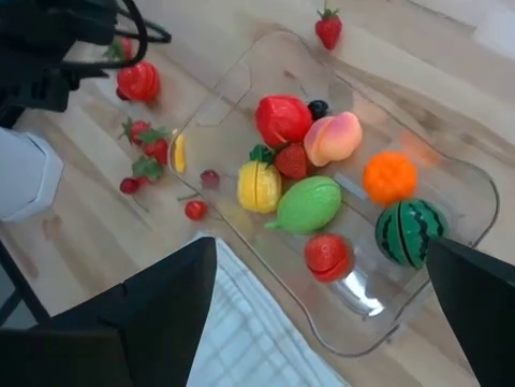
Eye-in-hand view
### Is the striped green ball at pixel (408, 232) sitting left or right of the fingertips? Reply in plain English.
To reach the striped green ball at pixel (408, 232), the hand has to go right.

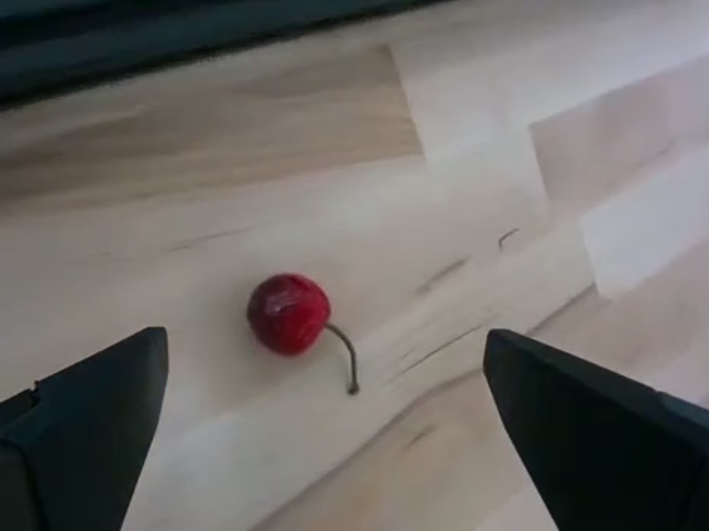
### Is the dark frame rail at pixel (99, 62) sitting left or right of the fingertips? Reply in plain English.
To reach the dark frame rail at pixel (99, 62), the hand has to go left.

